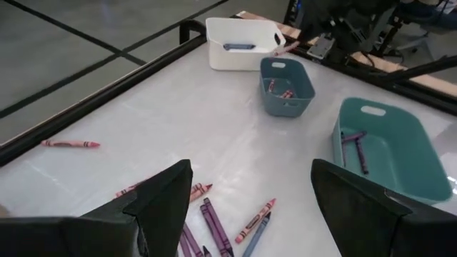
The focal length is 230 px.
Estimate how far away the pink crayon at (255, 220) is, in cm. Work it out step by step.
Actual span ≈ 9.2 cm
Endpoints: (236, 242), (275, 199)
Span in the image = √((275 − 236)² + (242 − 199)²) = 58 px
Distance from the camera = focal length × actual span ÷ span in the image = 230 × 9.2 ÷ 58 = 36.5 cm
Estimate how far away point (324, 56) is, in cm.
68.5
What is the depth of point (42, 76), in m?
1.565
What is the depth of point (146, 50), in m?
1.902
